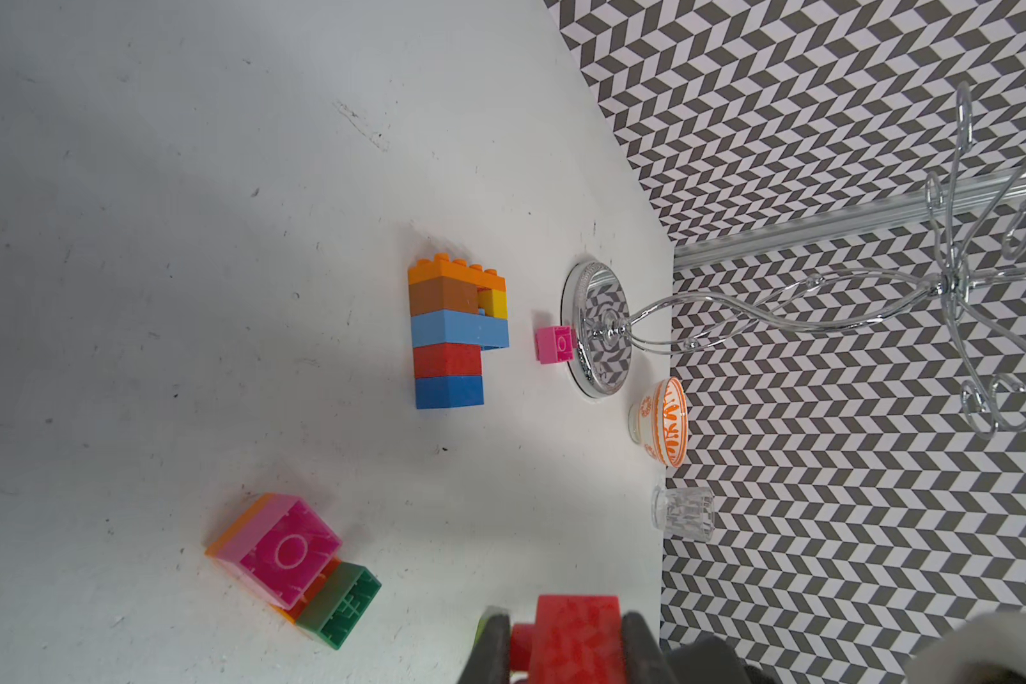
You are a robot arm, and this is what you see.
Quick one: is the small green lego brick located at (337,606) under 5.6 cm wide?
yes
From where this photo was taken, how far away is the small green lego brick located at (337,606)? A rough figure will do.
21 cm
